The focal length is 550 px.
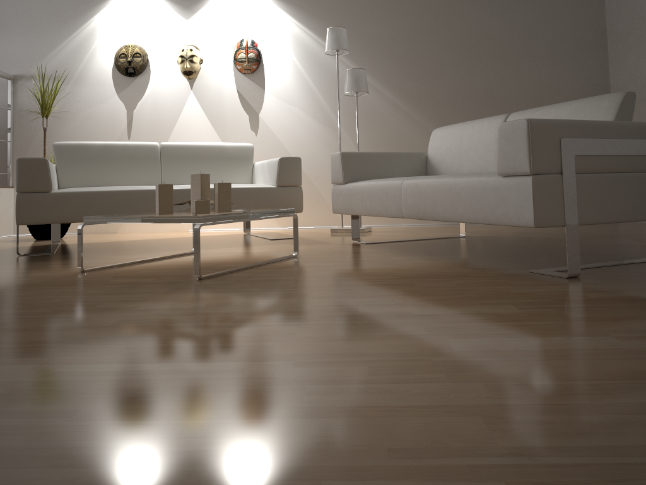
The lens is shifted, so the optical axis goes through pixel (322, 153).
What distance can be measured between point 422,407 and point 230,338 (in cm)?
57

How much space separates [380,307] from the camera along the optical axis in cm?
158

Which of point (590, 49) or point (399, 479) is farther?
point (590, 49)

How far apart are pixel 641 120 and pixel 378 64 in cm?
223

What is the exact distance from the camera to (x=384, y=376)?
39.6 inches

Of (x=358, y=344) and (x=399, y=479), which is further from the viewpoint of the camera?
(x=358, y=344)

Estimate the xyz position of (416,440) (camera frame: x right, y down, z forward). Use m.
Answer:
(0.13, 0.39, 0.75)

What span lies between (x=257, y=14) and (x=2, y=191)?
2.79 metres

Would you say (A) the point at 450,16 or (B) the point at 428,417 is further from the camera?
(A) the point at 450,16

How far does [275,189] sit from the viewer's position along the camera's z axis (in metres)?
3.79

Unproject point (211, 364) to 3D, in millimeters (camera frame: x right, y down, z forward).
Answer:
(-223, 420, 1105)

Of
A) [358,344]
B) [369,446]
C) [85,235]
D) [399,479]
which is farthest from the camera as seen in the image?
[85,235]

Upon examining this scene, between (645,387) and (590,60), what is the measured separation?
15.3 feet

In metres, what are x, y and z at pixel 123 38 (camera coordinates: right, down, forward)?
(-1.87, -1.08, 5.18)

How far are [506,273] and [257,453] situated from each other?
1.63m

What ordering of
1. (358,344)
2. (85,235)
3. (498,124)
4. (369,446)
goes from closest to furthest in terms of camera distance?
(369,446) < (358,344) < (498,124) < (85,235)

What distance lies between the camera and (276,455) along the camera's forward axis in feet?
2.35

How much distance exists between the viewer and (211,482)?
2.14ft

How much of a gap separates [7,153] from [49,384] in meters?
4.78

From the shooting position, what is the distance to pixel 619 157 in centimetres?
212

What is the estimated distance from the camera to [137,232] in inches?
198

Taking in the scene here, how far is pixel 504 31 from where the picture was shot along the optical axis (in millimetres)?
5044

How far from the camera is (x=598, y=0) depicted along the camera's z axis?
16.5ft
